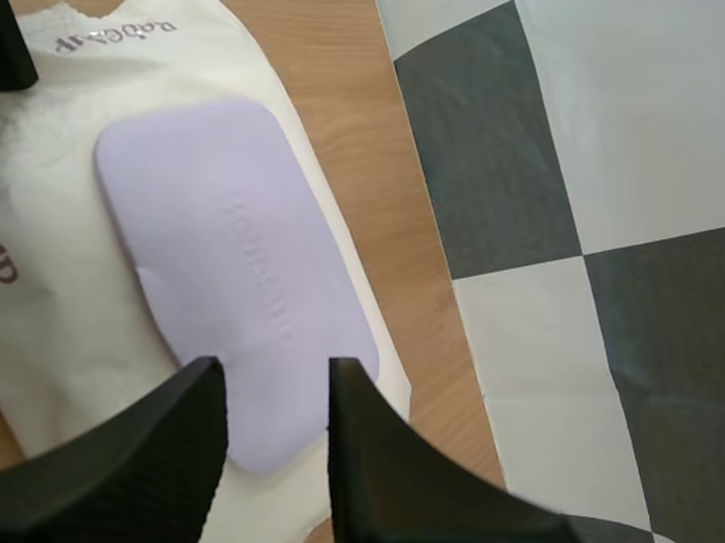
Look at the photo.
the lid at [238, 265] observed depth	0.16 m
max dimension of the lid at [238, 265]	0.11 m
